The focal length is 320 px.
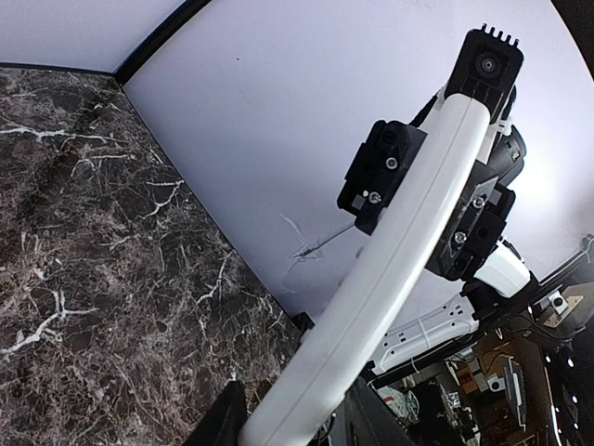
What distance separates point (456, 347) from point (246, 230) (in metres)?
0.60

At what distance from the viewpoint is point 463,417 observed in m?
3.06

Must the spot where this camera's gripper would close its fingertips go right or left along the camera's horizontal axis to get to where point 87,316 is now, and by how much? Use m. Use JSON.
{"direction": "left", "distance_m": 0.220}

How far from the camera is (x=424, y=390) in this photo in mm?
3175

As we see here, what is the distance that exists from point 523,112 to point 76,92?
0.89 meters

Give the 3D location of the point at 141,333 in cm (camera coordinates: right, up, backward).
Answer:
(-17.8, -13.1, -34.0)

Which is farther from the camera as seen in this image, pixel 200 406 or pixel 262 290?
pixel 262 290

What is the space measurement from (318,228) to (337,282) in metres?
0.14

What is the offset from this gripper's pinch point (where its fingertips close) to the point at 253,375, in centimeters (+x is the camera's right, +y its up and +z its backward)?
(-5.9, -18.6, -37.3)

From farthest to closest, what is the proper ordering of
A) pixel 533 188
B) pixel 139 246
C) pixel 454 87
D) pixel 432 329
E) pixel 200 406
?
pixel 533 188 > pixel 432 329 > pixel 139 246 > pixel 200 406 > pixel 454 87

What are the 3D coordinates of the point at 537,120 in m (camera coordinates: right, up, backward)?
(0.547, 0.228, -0.527)

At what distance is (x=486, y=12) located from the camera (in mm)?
481

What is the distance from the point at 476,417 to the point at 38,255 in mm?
4918

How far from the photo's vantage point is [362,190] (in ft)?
0.65

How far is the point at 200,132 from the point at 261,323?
0.42 meters

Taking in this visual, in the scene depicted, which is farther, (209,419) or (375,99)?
(375,99)

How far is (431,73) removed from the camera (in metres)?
0.55

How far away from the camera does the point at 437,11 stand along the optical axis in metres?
0.51

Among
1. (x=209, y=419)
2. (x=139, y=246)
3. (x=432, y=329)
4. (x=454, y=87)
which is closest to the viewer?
(x=209, y=419)

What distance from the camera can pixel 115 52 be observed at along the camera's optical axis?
0.55 metres

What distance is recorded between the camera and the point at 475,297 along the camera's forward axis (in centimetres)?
45.0

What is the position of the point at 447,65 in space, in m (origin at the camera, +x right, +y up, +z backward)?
(0.323, 0.323, -0.540)

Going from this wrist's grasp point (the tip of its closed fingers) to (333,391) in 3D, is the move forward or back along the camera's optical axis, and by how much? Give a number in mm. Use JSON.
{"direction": "back", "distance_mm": 21}

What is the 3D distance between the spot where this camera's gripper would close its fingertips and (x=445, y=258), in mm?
107

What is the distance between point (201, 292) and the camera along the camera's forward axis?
482mm

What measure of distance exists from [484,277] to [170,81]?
2.326 ft

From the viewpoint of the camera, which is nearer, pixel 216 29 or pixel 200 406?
pixel 200 406
